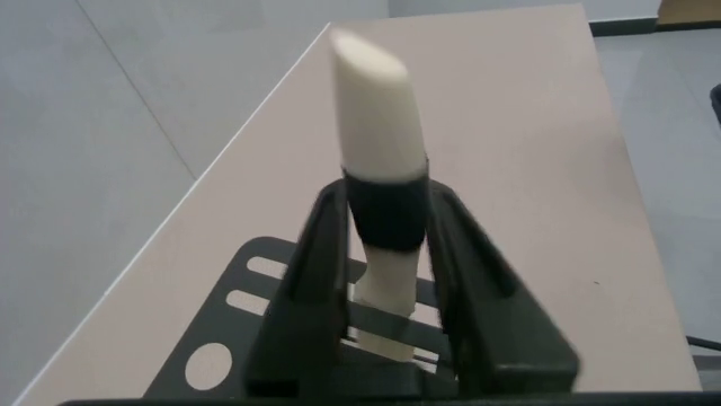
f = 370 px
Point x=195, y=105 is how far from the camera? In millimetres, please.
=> It's 540 mm away.
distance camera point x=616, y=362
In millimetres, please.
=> Somewhere near 280 mm.
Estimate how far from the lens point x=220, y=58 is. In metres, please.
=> Roughly 0.578 m from the viewpoint.
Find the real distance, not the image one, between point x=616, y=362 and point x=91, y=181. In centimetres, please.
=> It comes to 54.2 cm.
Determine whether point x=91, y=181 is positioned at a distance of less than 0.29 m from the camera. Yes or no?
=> no
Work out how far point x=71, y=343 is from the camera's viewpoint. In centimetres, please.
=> 39.5 cm from the camera.
